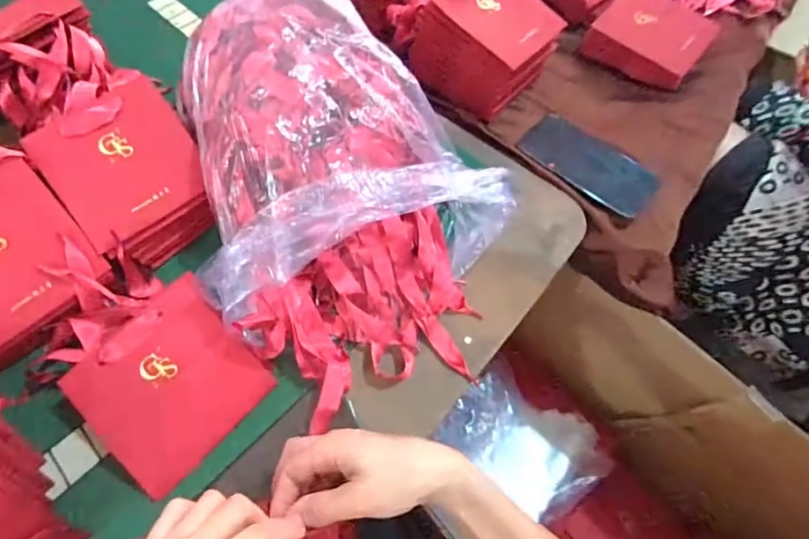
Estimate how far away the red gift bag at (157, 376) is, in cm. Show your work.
Edge pixels: (103, 448), (234, 333)
True size: about 16.3 cm
Size in pixels = sqrt((234 - 103)^2 + (448 - 333)^2) = 174 px
Focal length: about 490 px
Distance from the camera = focal length * true size / size in pixels = 490 * 16.3 / 174 = 45.9 cm
